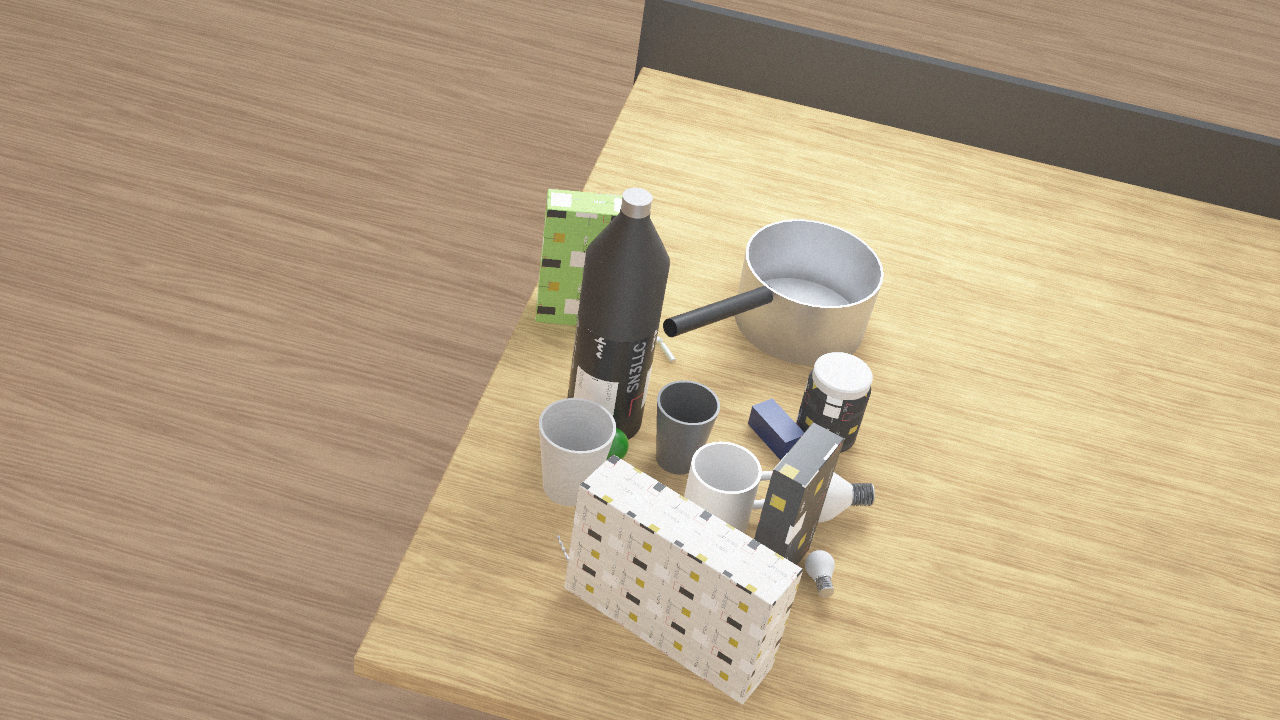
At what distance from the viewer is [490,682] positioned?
1.355 metres

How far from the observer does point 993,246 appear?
6.488 feet

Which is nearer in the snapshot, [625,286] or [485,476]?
[625,286]

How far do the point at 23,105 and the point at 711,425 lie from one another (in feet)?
8.262

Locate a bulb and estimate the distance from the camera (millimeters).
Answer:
(821, 571), 1475 millimeters

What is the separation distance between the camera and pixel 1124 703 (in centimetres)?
143.1

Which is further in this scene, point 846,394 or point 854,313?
point 854,313

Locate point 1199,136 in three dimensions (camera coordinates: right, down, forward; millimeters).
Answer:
(805, -322, 2063)

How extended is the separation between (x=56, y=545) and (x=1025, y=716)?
1.758 m

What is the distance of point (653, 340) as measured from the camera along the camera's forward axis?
1529 millimetres

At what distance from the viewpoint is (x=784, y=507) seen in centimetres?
138.9

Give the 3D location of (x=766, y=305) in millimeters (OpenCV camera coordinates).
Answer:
(151, -65, 1711)

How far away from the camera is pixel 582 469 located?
4.858ft

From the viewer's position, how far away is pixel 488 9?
4017 mm

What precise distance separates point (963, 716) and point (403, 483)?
1.503 m

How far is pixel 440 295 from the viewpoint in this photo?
3.095 metres

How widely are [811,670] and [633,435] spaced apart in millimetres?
349

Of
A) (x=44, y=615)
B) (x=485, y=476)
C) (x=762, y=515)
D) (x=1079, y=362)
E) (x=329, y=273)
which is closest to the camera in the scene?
(x=762, y=515)
